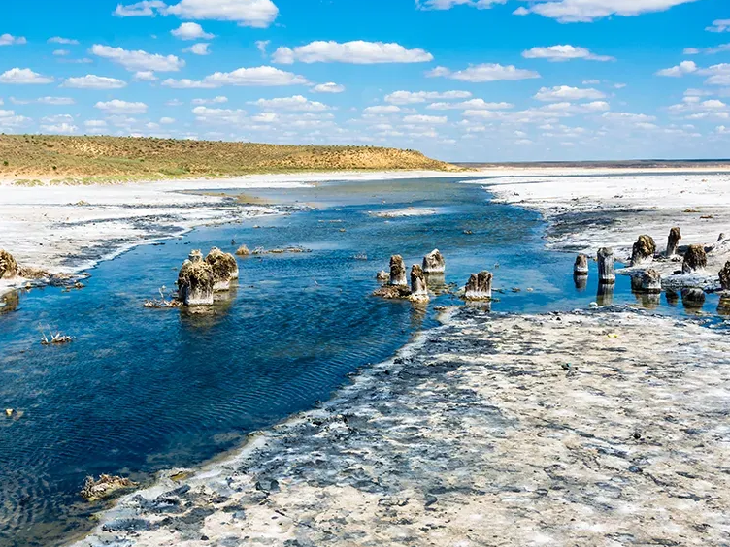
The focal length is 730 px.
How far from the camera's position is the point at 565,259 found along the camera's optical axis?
99.4 feet

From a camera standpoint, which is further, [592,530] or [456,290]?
[456,290]

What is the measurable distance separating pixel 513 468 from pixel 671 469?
187 cm

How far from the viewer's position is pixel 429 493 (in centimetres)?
868

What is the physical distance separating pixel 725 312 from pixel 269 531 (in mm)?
15355

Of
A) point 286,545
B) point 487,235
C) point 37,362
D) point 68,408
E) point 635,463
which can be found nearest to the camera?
point 286,545

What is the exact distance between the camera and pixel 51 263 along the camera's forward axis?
88.8ft

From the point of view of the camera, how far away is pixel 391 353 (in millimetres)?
15782

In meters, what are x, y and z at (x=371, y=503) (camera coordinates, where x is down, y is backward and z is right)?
(2.63, -8.38, 0.06)

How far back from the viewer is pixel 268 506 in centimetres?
829

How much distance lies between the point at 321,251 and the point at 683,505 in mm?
25670

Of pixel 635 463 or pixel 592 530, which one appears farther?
pixel 635 463

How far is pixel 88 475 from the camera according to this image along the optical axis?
935 cm

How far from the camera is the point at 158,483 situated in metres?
9.11

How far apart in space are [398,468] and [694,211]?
39.1 metres

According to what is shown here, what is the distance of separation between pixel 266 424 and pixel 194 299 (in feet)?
31.6

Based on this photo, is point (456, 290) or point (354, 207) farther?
point (354, 207)

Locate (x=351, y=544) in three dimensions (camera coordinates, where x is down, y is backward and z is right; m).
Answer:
(2.75, -7.41, -0.14)

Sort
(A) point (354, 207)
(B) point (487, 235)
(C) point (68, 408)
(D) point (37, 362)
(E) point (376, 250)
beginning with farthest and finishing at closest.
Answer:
(A) point (354, 207) > (B) point (487, 235) > (E) point (376, 250) > (D) point (37, 362) > (C) point (68, 408)

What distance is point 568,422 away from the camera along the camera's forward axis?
11.0m

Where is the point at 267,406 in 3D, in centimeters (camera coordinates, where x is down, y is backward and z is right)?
(226, -1228, -166)

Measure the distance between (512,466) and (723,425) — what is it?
3517 mm

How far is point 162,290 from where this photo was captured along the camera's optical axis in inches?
849
